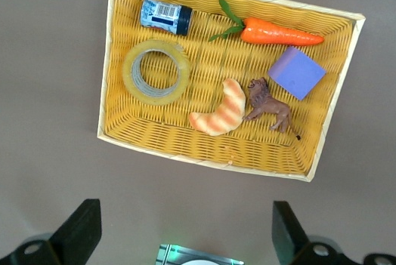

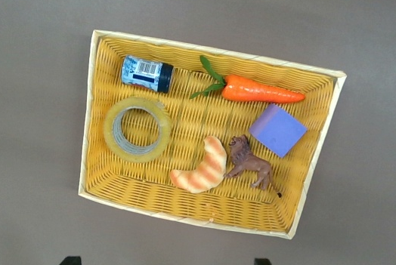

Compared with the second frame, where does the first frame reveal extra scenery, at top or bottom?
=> Bottom.
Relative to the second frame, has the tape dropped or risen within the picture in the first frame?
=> Risen.
